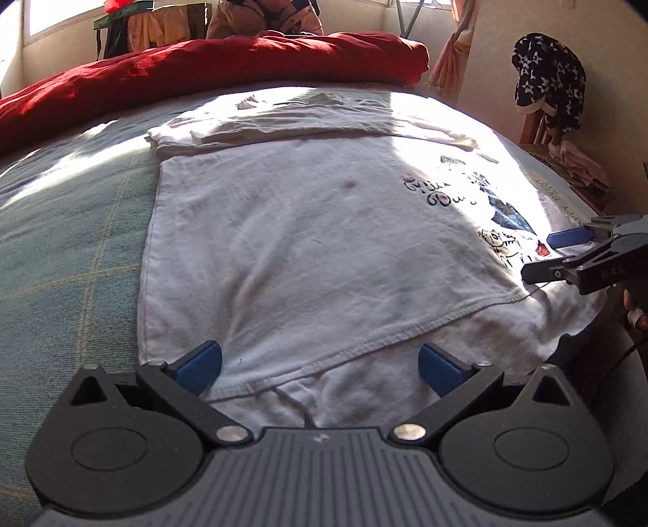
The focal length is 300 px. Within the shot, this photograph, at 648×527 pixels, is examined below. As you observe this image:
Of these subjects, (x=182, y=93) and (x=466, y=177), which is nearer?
(x=466, y=177)

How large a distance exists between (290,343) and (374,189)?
0.536 feet

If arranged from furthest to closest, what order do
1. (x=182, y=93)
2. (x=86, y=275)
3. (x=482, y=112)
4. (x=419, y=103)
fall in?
1. (x=482, y=112)
2. (x=419, y=103)
3. (x=182, y=93)
4. (x=86, y=275)

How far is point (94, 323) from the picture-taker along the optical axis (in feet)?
0.450

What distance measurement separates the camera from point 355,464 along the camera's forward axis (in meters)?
0.051

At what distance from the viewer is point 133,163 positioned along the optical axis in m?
0.277

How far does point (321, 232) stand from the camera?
207mm

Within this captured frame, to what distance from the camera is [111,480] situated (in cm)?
3.6

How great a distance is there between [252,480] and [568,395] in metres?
0.085

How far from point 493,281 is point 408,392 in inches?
4.56

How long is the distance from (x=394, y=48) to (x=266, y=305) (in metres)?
0.945

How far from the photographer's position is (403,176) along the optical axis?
0.917 ft

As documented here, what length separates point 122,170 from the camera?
267 millimetres

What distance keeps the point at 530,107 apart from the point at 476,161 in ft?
2.982

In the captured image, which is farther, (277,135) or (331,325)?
(277,135)

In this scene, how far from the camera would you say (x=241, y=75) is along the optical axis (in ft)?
1.911

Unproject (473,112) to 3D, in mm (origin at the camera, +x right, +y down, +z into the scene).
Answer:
(936, -988, 1490)

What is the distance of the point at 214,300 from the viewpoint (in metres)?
0.159

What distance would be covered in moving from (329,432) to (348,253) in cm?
14.2

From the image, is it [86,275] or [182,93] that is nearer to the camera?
[86,275]

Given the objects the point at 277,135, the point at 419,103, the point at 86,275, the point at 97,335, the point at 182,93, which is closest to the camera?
the point at 97,335

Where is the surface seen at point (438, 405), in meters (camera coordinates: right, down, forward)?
(0.031, 0.034, 0.069)

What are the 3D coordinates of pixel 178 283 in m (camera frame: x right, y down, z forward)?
(-0.083, 0.005, 0.164)
